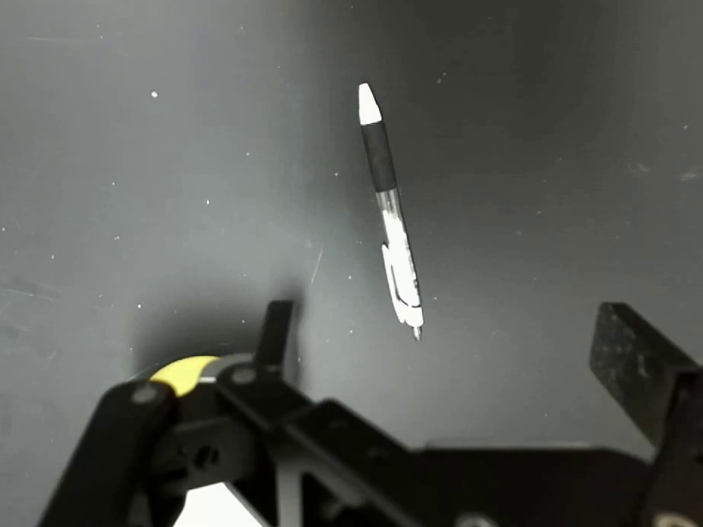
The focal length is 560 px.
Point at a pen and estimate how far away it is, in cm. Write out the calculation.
Location: (396, 252)
Opposite edges: (361, 83), (414, 336)
Span in the image = √((414 − 361)² + (336 − 83)²) = 258 px
Real span ≈ 14.0 cm
Distance = focal length × real span / span in the image = 560 × 14.0 / 258 = 30.4 cm
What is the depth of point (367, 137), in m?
0.29
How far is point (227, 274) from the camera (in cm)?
30.6
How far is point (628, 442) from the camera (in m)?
0.33
